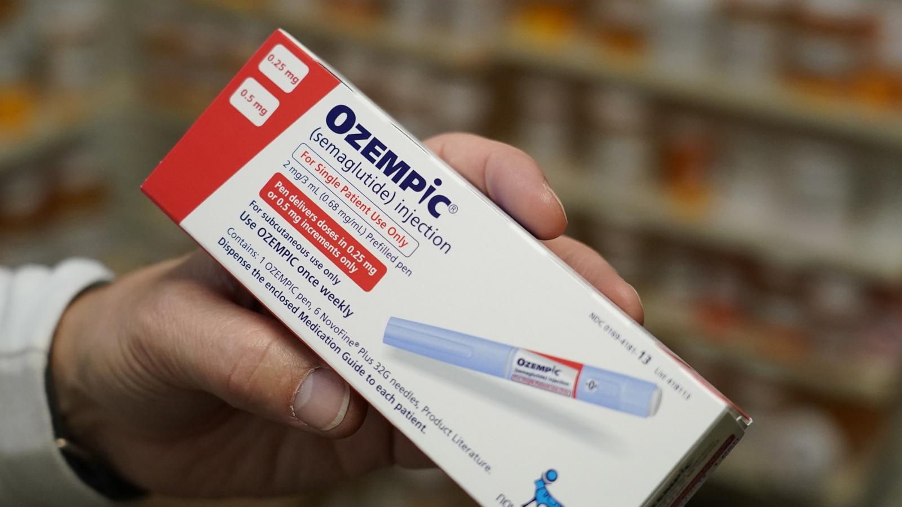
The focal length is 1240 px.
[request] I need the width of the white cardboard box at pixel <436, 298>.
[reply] About 6.2 centimetres
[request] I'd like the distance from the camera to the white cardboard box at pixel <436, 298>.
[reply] About 34.1 centimetres
